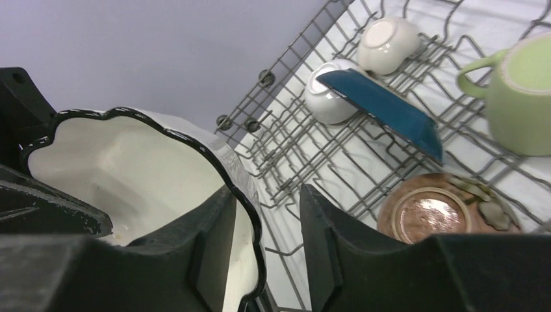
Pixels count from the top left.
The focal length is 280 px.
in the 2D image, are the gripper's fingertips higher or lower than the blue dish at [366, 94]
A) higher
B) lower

B

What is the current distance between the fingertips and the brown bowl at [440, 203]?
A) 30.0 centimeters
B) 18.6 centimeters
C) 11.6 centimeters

B

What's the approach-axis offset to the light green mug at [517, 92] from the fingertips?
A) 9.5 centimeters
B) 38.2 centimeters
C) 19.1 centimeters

A

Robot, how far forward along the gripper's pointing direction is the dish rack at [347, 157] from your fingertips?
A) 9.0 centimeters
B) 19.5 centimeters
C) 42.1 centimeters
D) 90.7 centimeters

B

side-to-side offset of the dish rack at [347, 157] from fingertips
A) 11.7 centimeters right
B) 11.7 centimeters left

A

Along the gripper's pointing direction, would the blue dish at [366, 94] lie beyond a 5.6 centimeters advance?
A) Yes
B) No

A

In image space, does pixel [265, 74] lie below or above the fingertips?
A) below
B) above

B

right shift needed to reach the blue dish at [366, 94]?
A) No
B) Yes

B

